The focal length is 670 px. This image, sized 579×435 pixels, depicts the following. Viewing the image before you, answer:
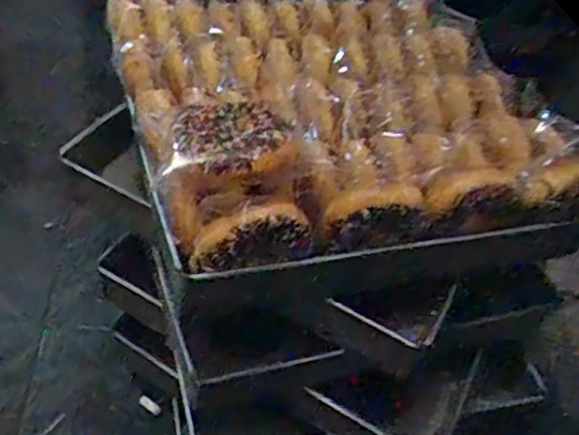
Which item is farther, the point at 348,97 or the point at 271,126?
the point at 348,97

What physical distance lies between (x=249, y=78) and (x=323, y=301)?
0.24m

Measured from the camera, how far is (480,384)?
756 mm

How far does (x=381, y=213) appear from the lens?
53.9 cm

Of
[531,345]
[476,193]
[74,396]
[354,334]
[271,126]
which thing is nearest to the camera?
[271,126]

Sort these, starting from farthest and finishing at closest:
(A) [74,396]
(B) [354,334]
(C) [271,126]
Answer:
1. (A) [74,396]
2. (B) [354,334]
3. (C) [271,126]

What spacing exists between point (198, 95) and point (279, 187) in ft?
0.50

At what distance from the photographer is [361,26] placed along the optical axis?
0.75 m

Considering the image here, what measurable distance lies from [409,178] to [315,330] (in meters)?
0.17

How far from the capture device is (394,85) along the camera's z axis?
690 millimetres

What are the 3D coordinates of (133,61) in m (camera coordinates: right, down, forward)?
(-0.150, -0.150, 0.636)

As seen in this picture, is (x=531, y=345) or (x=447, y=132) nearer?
(x=447, y=132)

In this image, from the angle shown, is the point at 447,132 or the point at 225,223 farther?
the point at 447,132

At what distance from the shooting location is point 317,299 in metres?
0.60

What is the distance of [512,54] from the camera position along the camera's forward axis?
739mm

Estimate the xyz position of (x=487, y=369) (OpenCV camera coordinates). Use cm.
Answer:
(21.5, 16.5, 74.8)

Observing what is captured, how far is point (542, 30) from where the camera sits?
75.2cm

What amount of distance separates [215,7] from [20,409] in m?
0.57

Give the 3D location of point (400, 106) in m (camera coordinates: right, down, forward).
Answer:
(0.109, -0.110, 0.664)

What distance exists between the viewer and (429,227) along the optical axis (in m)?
0.56

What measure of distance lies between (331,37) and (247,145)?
0.31m

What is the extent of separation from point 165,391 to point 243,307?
342 millimetres

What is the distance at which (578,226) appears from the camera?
0.64 m
